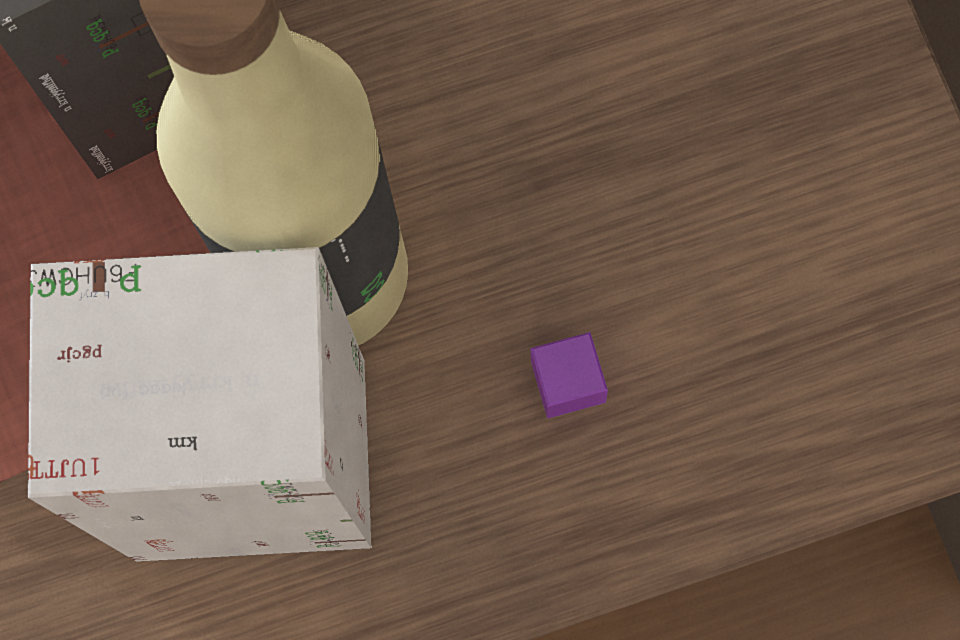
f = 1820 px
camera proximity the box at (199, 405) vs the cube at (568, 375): The box.
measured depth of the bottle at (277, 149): 46.8 centimeters.
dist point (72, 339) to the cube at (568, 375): 17.9 centimeters.
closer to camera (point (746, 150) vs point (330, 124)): Point (330, 124).
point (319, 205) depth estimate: 49.2 centimeters.
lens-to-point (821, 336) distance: 62.5 centimeters.
